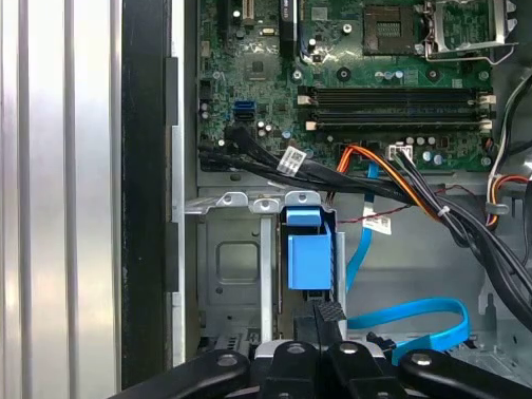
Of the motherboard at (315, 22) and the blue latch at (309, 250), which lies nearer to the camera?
The blue latch.
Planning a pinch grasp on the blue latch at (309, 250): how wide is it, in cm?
2.1 centimetres.
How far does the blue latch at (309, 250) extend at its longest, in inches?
1.6 inches.
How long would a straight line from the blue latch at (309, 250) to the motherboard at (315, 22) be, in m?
0.216 metres.
